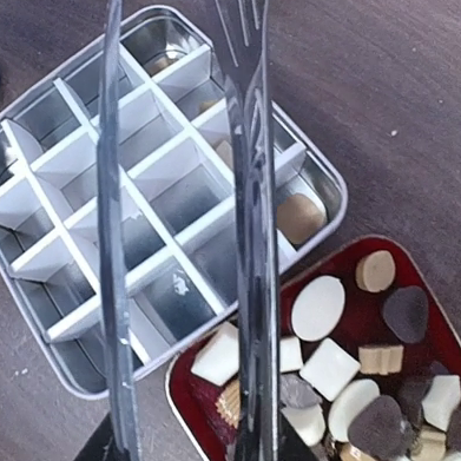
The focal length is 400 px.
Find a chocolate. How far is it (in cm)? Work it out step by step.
Location: (326, 307)
Opposite edges: (302, 340), (333, 277)
Span in the image = √((333 − 302)² + (340 − 277)²) = 70 px
Physical span ≈ 4.0 cm
Distance = focal length × physical span / span in the image = 400 × 4.0 / 70 = 22.9 cm
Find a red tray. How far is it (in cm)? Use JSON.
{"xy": [454, 341], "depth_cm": 19.8}
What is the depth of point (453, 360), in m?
0.200
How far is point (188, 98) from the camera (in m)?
0.273
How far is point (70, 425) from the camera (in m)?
0.237
